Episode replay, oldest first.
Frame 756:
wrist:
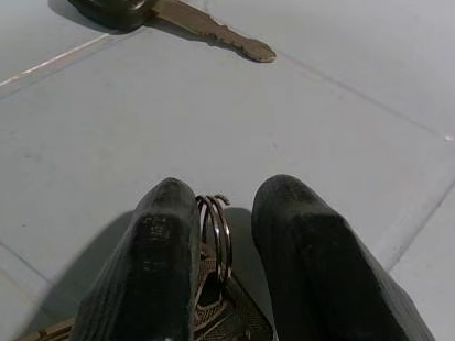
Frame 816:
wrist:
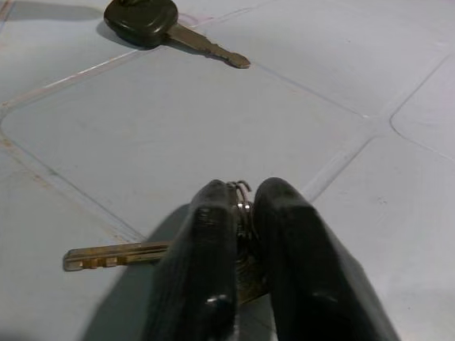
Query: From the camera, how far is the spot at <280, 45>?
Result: ~18.0 cm.
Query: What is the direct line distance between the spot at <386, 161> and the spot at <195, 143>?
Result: ~8.0 cm.
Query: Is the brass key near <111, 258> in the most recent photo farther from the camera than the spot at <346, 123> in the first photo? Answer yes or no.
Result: No.
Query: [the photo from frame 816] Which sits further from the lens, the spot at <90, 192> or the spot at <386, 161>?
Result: The spot at <386, 161>.
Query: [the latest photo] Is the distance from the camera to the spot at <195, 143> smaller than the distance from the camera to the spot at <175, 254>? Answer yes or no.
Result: No.
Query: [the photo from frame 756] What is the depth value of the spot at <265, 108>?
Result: ~14.5 cm.
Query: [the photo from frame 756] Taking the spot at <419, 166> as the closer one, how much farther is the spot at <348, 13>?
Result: ~4.2 cm.
